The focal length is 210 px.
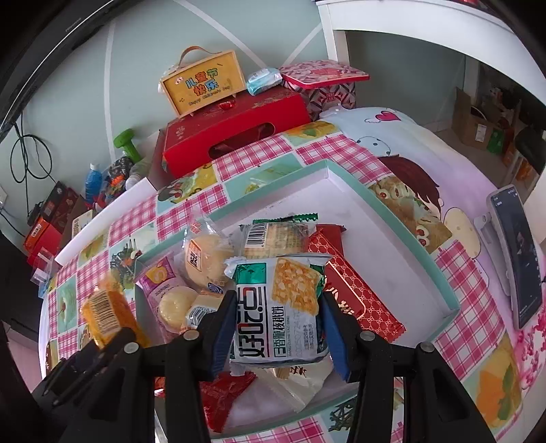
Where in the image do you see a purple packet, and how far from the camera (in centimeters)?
[160, 283], 19.7 centimeters

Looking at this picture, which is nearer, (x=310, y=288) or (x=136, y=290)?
(x=310, y=288)

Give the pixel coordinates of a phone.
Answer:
[519, 256]

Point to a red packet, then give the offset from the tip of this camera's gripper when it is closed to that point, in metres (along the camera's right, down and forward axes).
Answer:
[355, 293], offset (0.059, 0.004, 0.019)

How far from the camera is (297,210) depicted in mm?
251

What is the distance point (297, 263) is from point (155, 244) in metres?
0.254

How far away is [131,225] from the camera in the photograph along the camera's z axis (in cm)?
31.1

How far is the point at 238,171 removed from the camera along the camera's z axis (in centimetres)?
31.2

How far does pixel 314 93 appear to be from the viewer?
1.439 ft

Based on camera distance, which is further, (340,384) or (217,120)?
(217,120)

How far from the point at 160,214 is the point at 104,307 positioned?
20.2cm

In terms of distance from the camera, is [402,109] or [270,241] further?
[402,109]

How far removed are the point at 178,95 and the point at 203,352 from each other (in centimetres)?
57.8

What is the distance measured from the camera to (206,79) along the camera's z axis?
39.8cm

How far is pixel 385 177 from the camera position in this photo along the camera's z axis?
0.241 m

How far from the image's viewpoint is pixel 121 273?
10.73 inches

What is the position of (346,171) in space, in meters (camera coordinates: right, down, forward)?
(0.082, -0.081, 0.231)

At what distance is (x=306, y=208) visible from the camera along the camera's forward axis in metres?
0.250

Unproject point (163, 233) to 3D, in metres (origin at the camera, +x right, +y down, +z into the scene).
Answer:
(-0.172, -0.011, 0.288)

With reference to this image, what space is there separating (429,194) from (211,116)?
1.537 ft

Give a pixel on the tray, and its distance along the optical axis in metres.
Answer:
[392, 218], 0.184 metres
